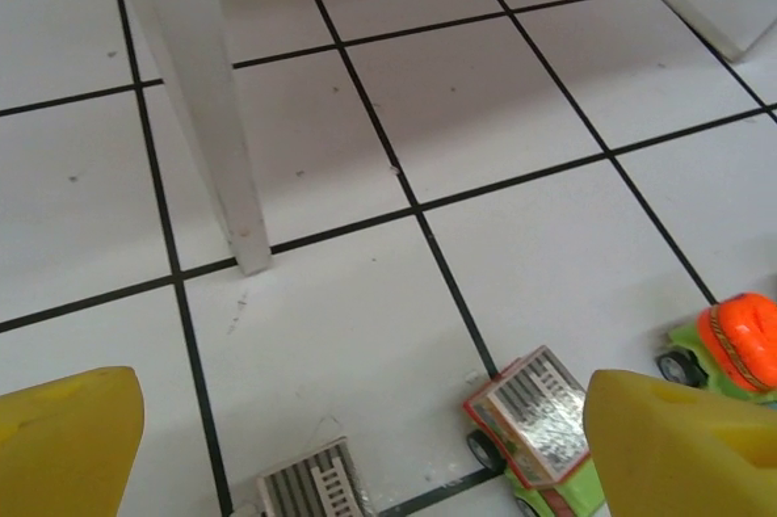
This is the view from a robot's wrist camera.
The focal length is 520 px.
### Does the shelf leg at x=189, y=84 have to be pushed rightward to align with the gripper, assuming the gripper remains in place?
Yes.

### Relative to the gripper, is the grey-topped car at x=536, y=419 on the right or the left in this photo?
Right.

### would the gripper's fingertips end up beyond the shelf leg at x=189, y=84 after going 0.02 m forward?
No.

